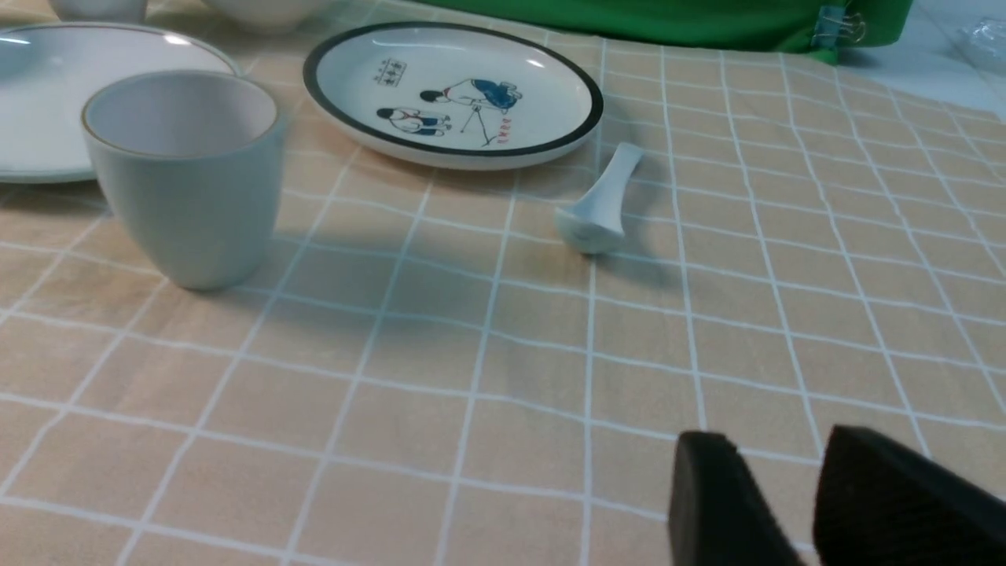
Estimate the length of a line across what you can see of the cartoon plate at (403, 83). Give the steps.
True size ≈ 18.5 cm
Edge pixels: (303, 76), (601, 116)
Size in pixels = √((601 − 303)² + (116 − 76)²) = 301 px
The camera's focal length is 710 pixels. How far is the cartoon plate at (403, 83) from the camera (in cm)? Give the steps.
Depth = focal length × true size / size in pixels = 710 × 18.5 / 301 = 43.6 cm
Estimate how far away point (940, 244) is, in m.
0.439
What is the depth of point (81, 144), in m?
0.378
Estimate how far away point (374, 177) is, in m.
0.405
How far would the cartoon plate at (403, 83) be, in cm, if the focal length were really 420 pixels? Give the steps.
Depth = focal length × true size / size in pixels = 420 × 18.5 / 301 = 25.8 cm
